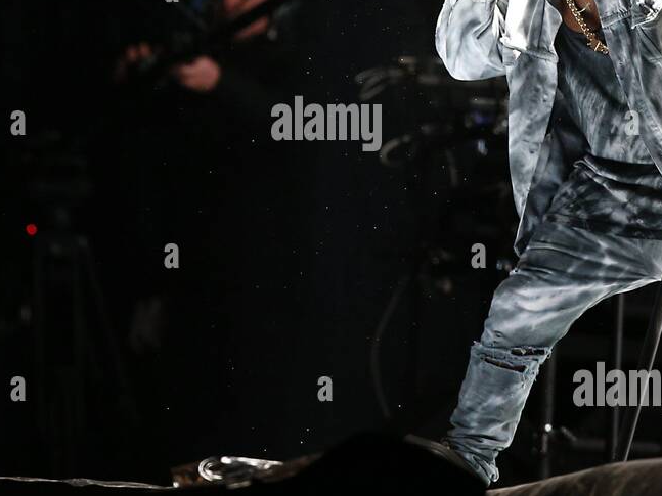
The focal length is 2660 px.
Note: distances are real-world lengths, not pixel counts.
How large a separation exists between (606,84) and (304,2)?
64.7 inches

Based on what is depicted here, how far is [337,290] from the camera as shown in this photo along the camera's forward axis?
801cm

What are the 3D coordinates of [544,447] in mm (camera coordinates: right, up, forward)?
(604, -564, 7544)

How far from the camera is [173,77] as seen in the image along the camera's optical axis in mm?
8323

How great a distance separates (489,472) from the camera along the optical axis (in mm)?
6844

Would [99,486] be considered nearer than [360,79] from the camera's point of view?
Yes

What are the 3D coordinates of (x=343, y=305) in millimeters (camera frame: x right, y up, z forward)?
(37, -172, 7996)

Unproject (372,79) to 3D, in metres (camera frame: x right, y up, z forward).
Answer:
(0.12, 0.50, 7.80)

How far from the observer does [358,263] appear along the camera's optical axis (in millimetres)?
7973

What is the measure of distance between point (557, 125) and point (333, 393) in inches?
59.4

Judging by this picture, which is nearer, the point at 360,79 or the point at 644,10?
the point at 644,10

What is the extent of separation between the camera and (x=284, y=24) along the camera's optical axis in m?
8.10

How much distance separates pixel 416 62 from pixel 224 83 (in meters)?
0.70

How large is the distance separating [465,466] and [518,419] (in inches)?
95.3

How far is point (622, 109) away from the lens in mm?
6623

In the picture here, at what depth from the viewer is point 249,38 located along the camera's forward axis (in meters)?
8.11

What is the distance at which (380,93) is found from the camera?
7807 mm

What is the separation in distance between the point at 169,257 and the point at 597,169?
1.99 metres

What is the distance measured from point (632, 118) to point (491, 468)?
982 mm

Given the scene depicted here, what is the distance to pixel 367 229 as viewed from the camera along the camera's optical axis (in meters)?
7.95
